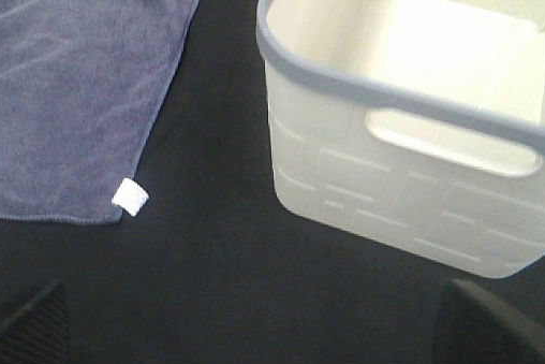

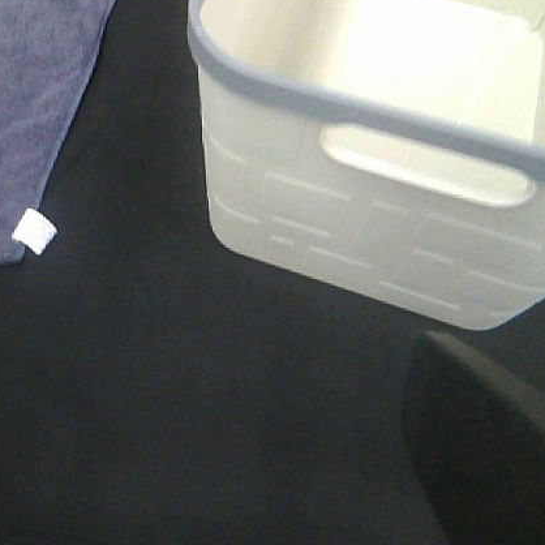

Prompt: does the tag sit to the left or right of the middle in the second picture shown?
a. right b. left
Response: b.

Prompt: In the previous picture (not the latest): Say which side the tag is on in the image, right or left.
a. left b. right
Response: a.

